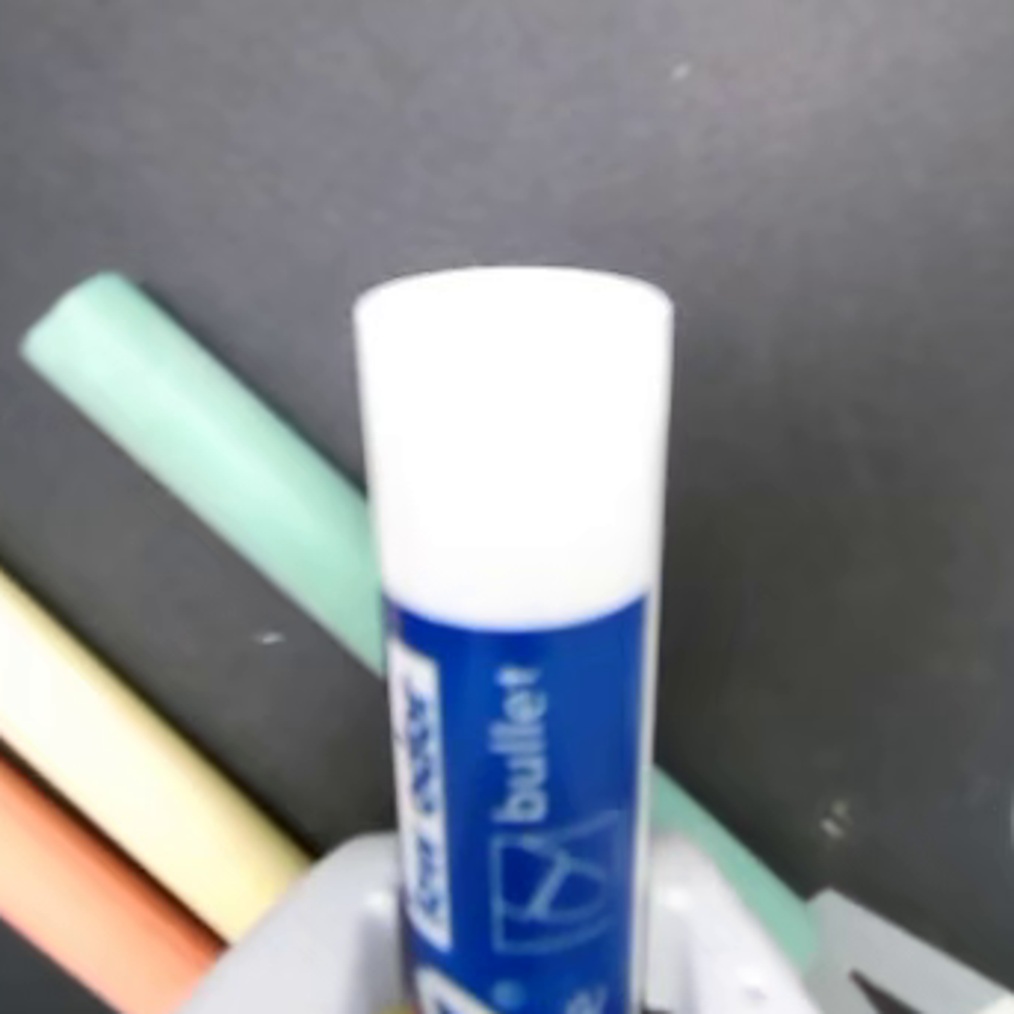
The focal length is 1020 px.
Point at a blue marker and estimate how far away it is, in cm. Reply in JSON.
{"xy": [515, 382], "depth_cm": 5.4}
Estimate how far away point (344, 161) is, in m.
0.079
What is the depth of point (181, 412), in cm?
7.9
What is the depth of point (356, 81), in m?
0.078
